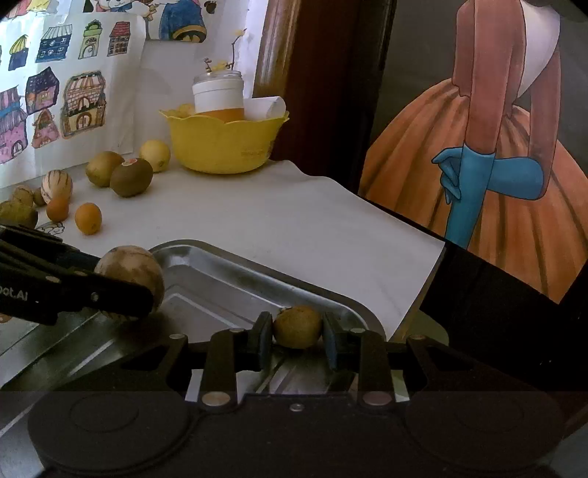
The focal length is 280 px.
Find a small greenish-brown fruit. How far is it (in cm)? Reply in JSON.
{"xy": [99, 170], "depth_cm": 30.9}
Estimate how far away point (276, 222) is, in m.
0.317
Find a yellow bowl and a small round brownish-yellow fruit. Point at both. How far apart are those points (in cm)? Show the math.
Yellow bowl: pixel (207, 145), depth ≈ 35.5 cm
Small round brownish-yellow fruit: pixel (297, 325), depth ≈ 14.1 cm
Difference in the image plane ≈ 23.1 cm
Depth difference = 35.5 − 14.1 = 21.4 cm
Distance = √(difference in the image plane² + depth difference²) = √(23.1² + 21.4²) = 31.5 cm
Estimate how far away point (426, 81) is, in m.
0.451
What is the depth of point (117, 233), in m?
0.249
